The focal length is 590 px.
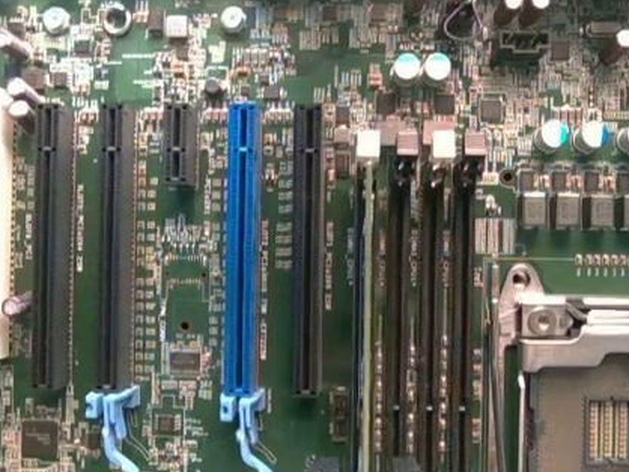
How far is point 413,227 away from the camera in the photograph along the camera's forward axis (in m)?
0.19

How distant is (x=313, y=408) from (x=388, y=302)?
4.2 centimetres

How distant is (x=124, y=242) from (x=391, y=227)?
85 mm

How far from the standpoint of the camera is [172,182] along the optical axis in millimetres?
185

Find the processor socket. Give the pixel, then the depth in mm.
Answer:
(610, 415), 180 mm

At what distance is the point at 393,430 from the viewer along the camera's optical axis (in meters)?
0.18

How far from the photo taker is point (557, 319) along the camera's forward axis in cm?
17.9

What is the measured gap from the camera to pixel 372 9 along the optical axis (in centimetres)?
19.2

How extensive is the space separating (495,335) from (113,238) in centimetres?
12.3

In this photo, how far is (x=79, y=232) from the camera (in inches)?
7.69

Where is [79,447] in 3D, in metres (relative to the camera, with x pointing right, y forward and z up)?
(-0.077, 0.193, -0.069)

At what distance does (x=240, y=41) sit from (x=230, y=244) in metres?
0.07

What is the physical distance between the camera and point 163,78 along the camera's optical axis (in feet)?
0.64

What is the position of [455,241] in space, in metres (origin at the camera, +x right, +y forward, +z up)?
(0.044, 0.185, -0.002)

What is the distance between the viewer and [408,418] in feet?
0.60
